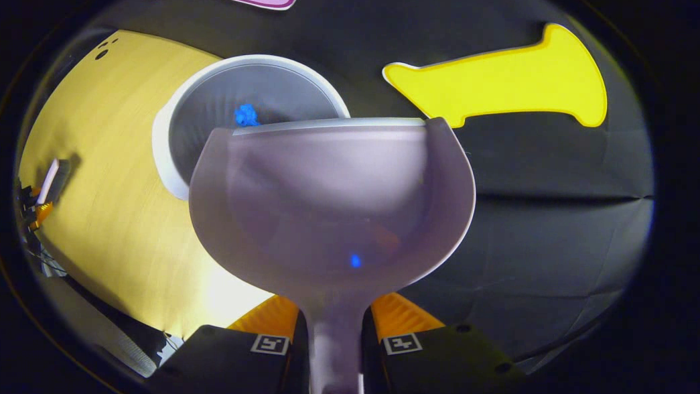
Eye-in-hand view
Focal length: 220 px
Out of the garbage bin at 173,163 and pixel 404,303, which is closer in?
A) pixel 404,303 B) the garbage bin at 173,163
A

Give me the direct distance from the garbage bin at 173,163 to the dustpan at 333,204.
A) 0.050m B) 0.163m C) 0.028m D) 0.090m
B

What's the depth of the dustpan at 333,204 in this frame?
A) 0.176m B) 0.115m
A

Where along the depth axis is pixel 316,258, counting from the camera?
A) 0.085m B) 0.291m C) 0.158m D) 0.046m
C

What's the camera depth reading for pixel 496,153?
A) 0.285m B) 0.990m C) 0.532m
A

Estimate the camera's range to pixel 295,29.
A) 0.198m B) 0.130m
A

